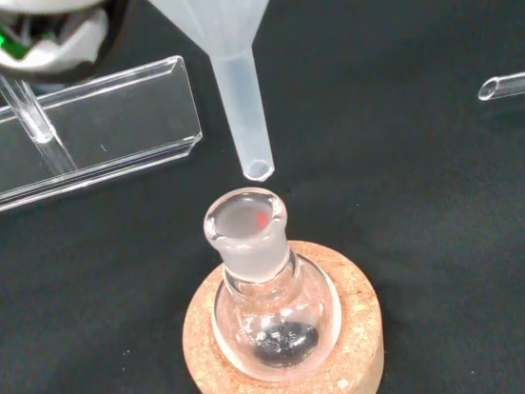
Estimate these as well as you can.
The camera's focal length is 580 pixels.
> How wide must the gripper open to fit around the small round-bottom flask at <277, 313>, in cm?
4.2 cm
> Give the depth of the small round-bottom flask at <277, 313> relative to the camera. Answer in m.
0.205 m
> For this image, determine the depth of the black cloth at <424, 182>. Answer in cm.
29.8 cm
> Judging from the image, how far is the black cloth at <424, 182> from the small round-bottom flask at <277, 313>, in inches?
5.2 in
